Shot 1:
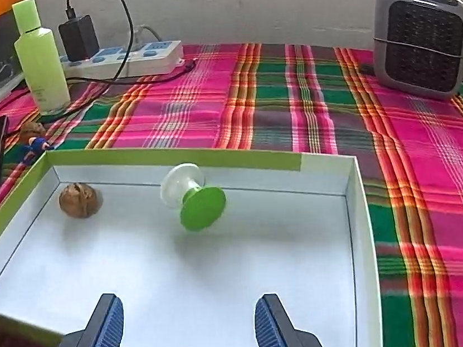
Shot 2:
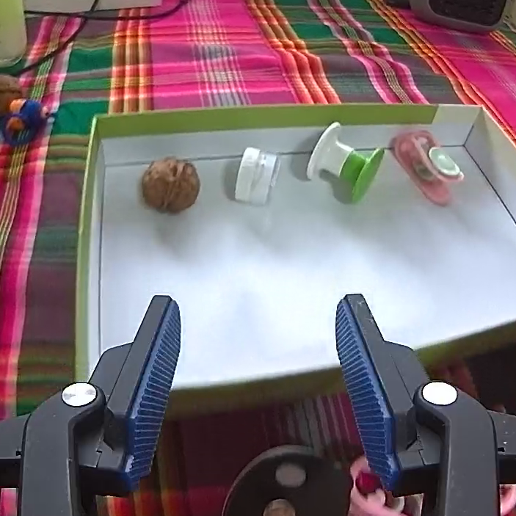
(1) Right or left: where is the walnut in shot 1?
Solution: left
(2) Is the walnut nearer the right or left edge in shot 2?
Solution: left
